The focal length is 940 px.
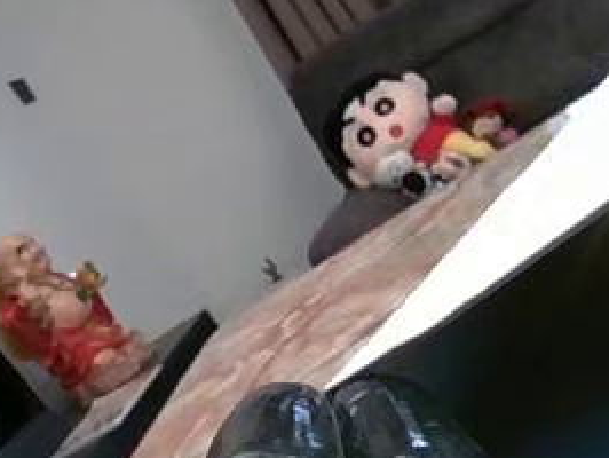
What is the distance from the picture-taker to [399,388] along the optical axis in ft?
0.284

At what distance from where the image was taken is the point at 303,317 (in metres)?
0.786

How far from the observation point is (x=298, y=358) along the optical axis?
696 mm

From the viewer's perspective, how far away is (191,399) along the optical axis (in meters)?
0.777

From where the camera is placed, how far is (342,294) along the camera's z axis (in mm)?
778

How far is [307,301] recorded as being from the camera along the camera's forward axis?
32.20 inches

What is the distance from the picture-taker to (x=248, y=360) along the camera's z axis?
2.519 feet

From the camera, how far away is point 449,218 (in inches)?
30.77

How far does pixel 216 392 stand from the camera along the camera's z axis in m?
0.745
